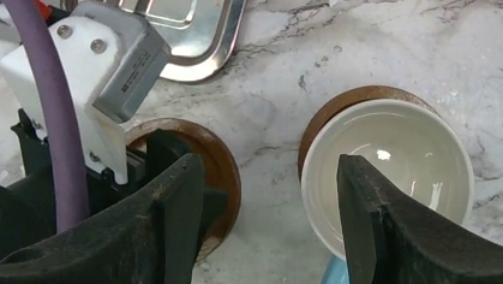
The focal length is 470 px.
Operator: my fingertips and the cup located at (405, 140), less than 0.048 meters apart?
Robot: No.
Operator: Forward distance along the gripper's pointing direction, fingertips to the brown saucer located at (221, 169)?
Robot: 0.101 meters.
Operator: You're trying to reach the brown saucer located at (221, 169). Move left or right?
Robot: Left.
